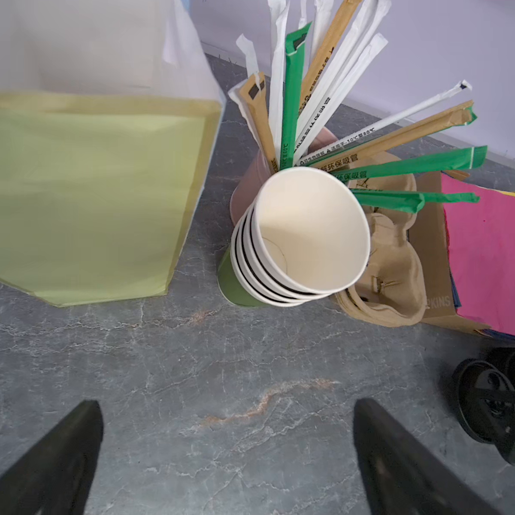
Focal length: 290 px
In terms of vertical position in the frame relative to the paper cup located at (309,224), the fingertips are further down.
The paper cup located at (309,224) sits 184 millimetres from the gripper's fingertips.
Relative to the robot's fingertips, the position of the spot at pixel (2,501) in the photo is lower.
